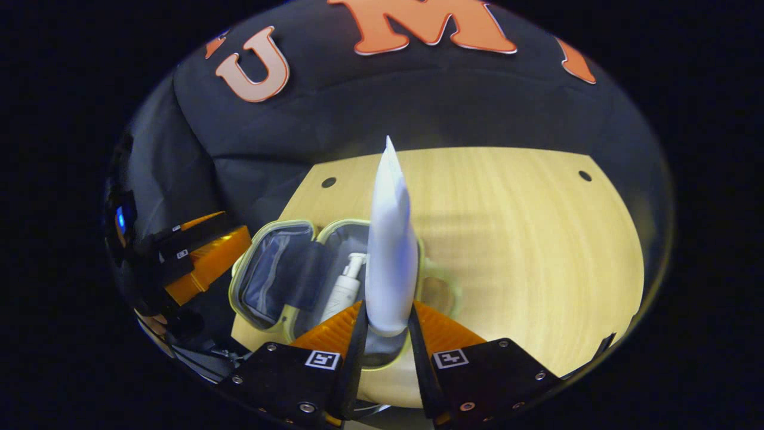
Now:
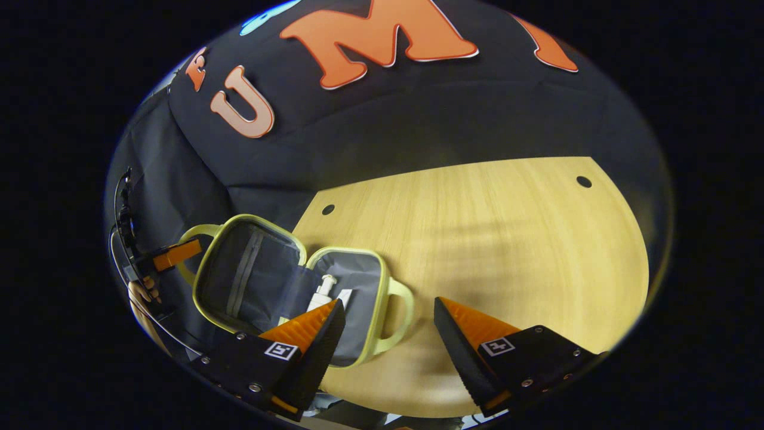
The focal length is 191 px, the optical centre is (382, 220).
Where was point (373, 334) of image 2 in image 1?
hidden
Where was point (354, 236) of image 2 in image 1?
[363, 210]
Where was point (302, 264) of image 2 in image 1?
[314, 239]
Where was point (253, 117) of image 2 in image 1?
[262, 78]
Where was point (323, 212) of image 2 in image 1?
[323, 185]
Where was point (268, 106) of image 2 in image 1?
[286, 66]
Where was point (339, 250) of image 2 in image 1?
[355, 222]
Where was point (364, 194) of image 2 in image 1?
[370, 169]
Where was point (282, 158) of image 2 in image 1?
[284, 124]
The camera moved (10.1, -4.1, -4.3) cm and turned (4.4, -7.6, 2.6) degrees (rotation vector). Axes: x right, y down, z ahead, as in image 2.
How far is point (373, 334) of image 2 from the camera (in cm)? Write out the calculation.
In image 1: hidden, so can't triangulate
Depth by eye ≈ 27.3 cm
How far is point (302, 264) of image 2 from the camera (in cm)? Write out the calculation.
In image 1: (314, 239)
Lens distortion: too large to triangulate
Depth by eye ≈ 44.5 cm
